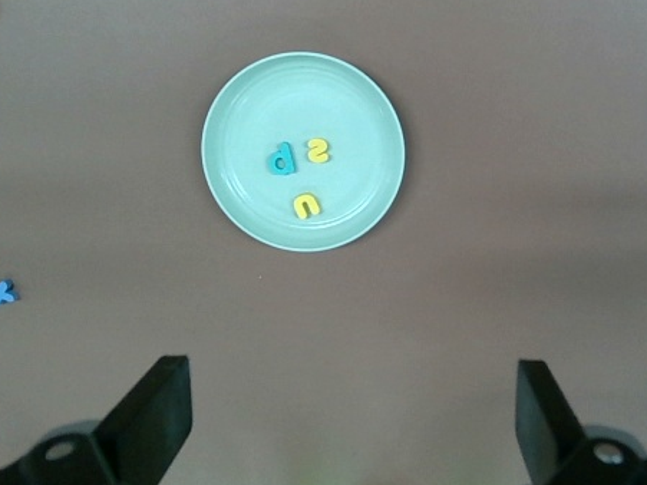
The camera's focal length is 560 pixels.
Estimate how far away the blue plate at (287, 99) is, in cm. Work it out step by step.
True size ≈ 19.8 cm
Edges: (202, 151), (403, 151)
Size in the image = 403 − 202 = 201 px
Depth = focal length × true size / size in the image = 560 × 19.8 / 201 = 55.2 cm
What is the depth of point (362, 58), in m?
0.55
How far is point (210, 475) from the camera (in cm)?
65.0
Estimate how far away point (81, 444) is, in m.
0.11
